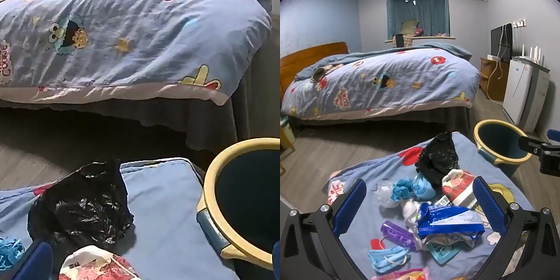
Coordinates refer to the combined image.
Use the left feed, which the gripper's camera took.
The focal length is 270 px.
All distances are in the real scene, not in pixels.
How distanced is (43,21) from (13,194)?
0.557m

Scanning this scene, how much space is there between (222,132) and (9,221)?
0.500 metres

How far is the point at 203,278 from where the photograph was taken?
295 mm

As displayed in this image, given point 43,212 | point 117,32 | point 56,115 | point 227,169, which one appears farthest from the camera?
point 56,115

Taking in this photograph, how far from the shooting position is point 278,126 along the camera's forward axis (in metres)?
0.942

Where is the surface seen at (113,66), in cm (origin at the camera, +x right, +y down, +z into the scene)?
(-6.4, -17.6, 63.5)

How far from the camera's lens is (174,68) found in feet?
1.628

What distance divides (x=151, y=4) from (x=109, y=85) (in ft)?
0.695

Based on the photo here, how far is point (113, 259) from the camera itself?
28.9 centimetres

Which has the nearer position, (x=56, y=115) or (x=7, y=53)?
(x=7, y=53)

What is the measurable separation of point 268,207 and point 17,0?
3.526 feet

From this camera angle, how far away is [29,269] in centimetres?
8.8

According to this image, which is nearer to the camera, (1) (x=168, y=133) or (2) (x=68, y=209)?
(2) (x=68, y=209)

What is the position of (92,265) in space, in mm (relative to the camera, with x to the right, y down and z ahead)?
(-56, 142, 286)

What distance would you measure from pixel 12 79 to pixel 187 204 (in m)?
0.756

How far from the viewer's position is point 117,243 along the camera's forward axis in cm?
35.4

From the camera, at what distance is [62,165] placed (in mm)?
865

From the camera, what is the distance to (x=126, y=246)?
1.143ft

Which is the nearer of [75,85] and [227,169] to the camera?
[227,169]

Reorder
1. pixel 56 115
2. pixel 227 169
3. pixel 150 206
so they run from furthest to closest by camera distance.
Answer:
pixel 56 115 > pixel 227 169 > pixel 150 206

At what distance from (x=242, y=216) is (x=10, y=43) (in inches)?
34.62

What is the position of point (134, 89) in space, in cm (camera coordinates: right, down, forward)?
(-1.3, -10.8, 58.0)

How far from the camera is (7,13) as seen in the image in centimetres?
83.0
